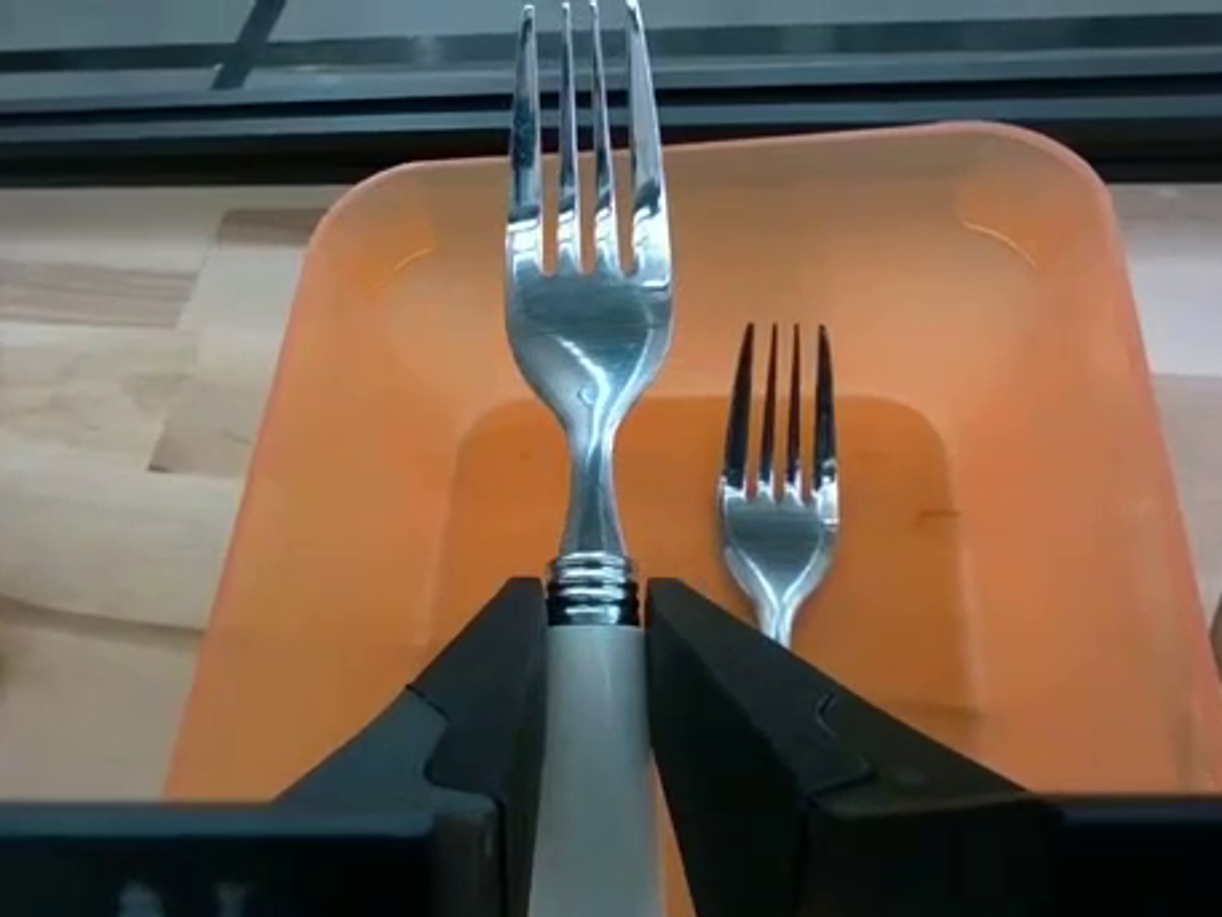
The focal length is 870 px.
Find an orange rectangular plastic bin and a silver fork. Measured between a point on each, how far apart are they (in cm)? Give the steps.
Orange rectangular plastic bin: at (1001, 616), depth ≈ 16.4 cm
Silver fork: at (782, 517), depth ≈ 17.3 cm
Offset in the image plane ≈ 4.3 cm
Depth offset = 17.3 - 16.4 = 0.9 cm
Distance = sqrt(offset in the image plane^2 + depth offset^2) = sqrt(4.3^2 + 0.9^2) = 4.4 cm
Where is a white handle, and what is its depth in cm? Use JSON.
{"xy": [597, 907], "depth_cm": 8.8}
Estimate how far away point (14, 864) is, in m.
0.034
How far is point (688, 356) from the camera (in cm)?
19.4
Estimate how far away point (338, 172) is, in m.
0.253
